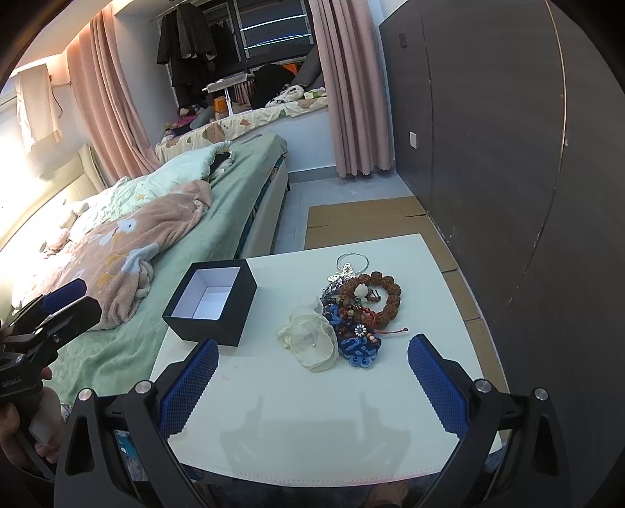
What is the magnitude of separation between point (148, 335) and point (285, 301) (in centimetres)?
26.5

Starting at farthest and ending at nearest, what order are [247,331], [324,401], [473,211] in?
[473,211] → [247,331] → [324,401]

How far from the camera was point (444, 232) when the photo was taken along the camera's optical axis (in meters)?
1.029

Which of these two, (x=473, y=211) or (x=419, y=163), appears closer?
(x=473, y=211)

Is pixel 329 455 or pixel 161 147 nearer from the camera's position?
pixel 329 455

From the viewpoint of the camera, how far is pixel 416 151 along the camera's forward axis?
3.853 ft

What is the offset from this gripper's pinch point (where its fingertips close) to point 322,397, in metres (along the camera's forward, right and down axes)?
(0.110, 0.009, 0.108)

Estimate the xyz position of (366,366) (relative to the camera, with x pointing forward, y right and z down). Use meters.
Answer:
(0.252, 0.061, 0.112)

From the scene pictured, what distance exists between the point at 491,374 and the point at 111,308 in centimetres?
102.9

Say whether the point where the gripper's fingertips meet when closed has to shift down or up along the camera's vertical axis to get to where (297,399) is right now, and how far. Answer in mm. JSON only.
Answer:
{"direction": "down", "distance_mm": 112}

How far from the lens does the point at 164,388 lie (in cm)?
6.5

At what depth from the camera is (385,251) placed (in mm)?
393

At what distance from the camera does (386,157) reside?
5.177 feet

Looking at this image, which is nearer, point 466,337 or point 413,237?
point 466,337

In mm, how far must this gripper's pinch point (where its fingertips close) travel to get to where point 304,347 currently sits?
174

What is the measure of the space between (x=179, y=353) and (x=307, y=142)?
5.644 feet

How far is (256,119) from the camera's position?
4.962 ft

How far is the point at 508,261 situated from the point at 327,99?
57.39 inches

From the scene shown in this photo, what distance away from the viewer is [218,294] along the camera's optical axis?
0.390m

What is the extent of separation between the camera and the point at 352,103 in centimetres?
131.1

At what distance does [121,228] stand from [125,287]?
271 millimetres

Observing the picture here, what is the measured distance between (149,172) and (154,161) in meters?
0.108

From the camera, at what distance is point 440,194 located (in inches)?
39.38

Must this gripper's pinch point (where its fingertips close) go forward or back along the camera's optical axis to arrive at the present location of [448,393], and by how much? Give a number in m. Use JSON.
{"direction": "back", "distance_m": 0.063}

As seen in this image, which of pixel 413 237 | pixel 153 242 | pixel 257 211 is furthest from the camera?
pixel 257 211

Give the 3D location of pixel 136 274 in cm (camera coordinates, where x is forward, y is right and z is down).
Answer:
(42.9, -39.0, 1.5)

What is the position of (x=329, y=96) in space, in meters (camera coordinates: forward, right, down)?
(1.297, 0.107, -1.133)
